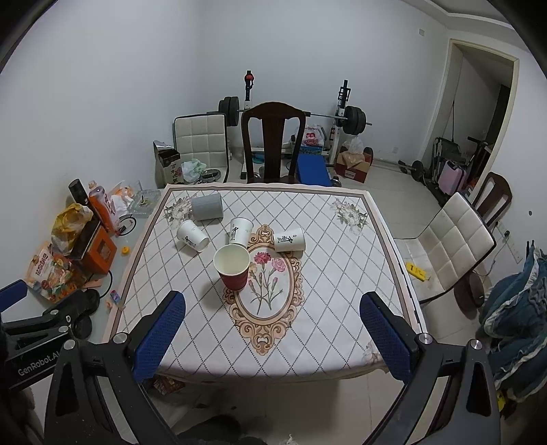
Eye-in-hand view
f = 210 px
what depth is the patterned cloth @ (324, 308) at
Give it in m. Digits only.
0.528

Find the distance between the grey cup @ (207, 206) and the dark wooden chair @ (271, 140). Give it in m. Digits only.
0.871

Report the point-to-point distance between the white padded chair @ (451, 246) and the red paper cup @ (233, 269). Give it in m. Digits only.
1.145

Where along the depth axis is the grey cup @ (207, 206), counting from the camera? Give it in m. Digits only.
0.678

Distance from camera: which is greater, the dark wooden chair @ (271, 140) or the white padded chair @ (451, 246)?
dark wooden chair

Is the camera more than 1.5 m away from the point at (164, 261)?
no

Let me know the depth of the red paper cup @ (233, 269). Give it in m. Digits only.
0.492

